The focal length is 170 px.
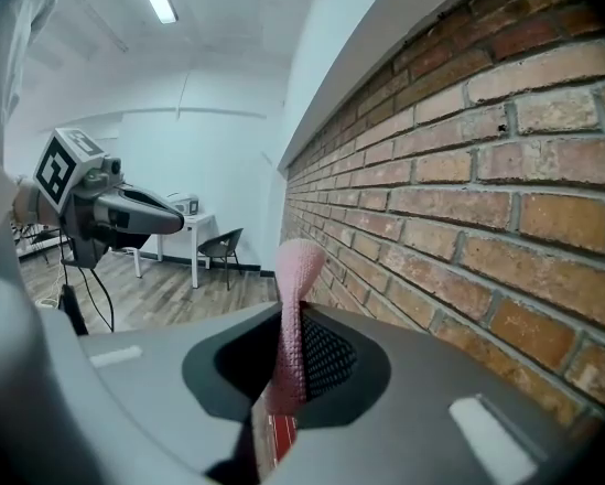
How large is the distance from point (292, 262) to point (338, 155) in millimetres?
606

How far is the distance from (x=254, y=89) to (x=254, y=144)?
811 mm

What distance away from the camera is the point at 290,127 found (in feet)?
3.121

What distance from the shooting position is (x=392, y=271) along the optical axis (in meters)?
0.323

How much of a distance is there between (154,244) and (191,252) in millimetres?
596

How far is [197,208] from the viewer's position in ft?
5.985

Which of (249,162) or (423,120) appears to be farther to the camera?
(249,162)

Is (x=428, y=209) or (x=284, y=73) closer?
(x=428, y=209)

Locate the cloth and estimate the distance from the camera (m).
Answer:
[294, 309], 0.102 m

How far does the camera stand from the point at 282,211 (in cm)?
208.6

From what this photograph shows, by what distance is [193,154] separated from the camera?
1.714 metres

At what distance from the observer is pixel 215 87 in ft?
4.888

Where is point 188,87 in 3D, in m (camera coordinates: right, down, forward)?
(-1.549, -2.088, 1.397)

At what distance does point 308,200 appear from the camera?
3.177 ft

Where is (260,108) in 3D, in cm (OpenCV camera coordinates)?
(-53.2, -173.4, 171.5)

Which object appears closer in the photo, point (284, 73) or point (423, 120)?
point (423, 120)

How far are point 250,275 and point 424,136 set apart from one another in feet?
7.512

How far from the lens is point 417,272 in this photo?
266 millimetres
